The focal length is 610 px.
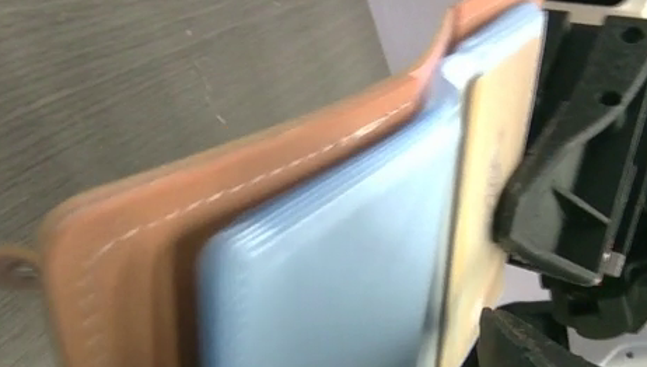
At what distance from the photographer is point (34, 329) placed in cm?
22.3

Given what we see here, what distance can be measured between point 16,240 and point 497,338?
0.596ft

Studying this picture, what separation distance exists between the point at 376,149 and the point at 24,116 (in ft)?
0.66

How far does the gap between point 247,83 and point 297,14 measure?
124 millimetres

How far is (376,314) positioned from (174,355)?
0.04 metres

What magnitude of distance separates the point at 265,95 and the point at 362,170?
0.35 meters

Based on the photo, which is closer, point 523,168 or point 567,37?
point 523,168

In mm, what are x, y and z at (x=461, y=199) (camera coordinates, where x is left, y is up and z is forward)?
(-29, -4, 127)

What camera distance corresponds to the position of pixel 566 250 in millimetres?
213

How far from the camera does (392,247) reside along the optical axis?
0.10 meters

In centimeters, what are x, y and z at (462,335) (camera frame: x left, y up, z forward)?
(-3.7, -4.0, 15.6)

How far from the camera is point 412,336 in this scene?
0.12 metres

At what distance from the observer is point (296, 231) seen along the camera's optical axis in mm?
70

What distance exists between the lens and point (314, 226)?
0.239 ft

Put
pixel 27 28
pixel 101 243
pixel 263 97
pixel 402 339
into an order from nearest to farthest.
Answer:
1. pixel 101 243
2. pixel 402 339
3. pixel 27 28
4. pixel 263 97

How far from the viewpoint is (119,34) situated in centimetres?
30.8

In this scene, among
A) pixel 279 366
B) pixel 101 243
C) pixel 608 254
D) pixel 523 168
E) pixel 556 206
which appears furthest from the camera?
pixel 608 254

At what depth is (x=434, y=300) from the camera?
5.15 inches

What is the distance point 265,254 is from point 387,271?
37mm

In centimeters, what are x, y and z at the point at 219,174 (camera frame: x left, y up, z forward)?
(1.1, 0.1, 6.4)

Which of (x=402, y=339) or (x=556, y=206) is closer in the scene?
(x=402, y=339)

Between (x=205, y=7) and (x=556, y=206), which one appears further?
(x=205, y=7)

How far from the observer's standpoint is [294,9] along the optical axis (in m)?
0.51
